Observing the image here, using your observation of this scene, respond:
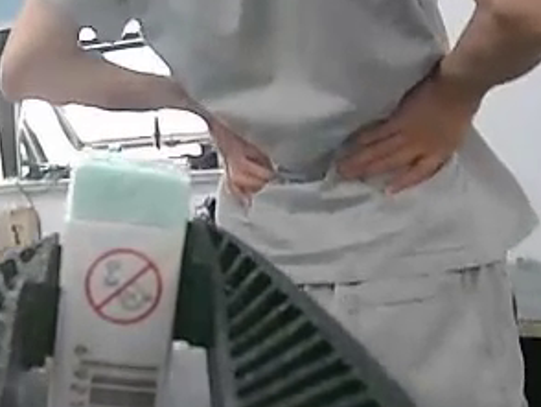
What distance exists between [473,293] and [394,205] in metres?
0.116

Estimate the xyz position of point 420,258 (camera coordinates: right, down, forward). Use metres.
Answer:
(0.147, 0.053, 0.849)

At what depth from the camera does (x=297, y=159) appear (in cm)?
87.3

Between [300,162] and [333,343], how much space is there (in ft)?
2.536

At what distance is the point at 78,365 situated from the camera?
0.428 ft

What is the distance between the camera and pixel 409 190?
2.777ft

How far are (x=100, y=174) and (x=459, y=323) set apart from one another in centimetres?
76.7

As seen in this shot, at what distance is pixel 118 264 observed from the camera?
0.421 feet

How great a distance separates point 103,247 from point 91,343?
0.049 ft

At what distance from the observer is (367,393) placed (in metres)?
0.099

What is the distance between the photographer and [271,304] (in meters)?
0.115

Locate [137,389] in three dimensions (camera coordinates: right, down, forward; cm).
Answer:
(-2.1, 2.9, 13.3)

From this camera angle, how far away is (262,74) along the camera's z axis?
85.1 cm

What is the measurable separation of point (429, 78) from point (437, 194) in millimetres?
117

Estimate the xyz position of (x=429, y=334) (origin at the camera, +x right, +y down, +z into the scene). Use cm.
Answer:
(15.5, 12.6, 85.2)

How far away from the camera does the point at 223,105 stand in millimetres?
881

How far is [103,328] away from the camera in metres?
0.130

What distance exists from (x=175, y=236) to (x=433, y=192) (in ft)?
2.427
